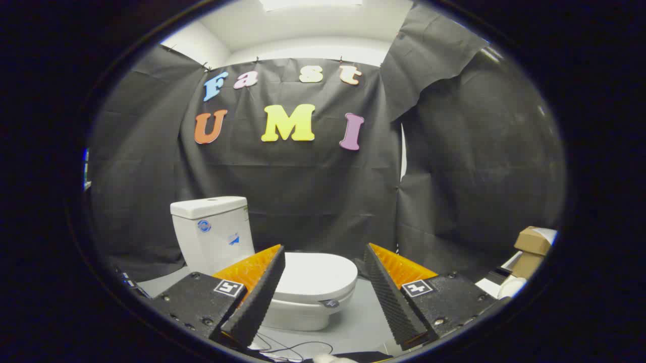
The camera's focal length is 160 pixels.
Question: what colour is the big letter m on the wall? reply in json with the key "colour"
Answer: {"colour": "yellow"}

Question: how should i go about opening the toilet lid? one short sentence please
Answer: grip the lid's front edge and lift it slowly so it doesn't slam.

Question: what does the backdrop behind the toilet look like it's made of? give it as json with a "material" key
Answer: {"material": "fabric"}

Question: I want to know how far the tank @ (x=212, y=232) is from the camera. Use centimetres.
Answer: Approx. 40.1 cm.

